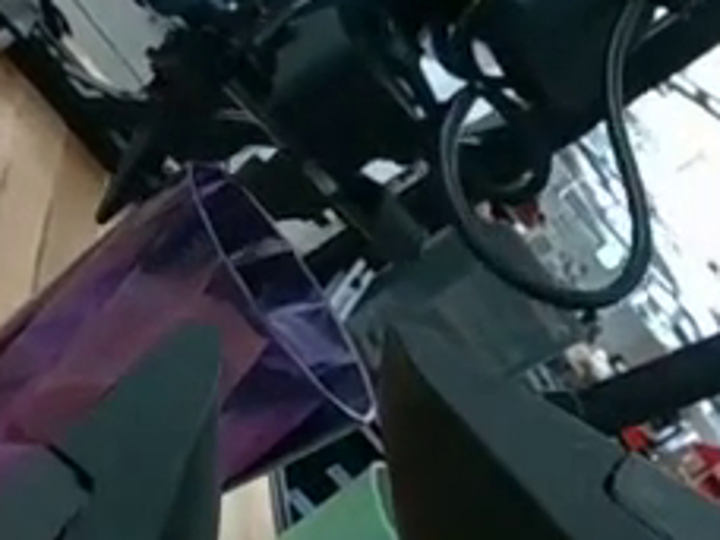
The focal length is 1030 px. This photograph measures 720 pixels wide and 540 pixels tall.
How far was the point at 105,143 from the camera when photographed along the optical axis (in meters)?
0.769

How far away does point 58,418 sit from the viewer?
0.274 m

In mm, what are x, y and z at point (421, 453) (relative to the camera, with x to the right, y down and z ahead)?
(5, 16, 93)

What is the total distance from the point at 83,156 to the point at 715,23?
1.556 feet

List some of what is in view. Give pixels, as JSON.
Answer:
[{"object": "purple tumbler", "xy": [96, 377]}]

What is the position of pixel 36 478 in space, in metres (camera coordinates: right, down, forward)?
(-0.022, 0.014, 0.069)

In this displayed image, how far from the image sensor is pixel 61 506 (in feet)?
0.214

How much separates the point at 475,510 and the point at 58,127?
70.2 centimetres

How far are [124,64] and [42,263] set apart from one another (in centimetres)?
23.9

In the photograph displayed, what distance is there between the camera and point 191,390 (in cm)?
8.7

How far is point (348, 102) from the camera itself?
42.7cm

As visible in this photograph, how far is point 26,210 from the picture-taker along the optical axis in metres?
0.593

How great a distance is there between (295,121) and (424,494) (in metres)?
0.332

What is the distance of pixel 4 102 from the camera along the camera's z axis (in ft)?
2.187

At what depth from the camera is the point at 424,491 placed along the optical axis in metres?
0.093
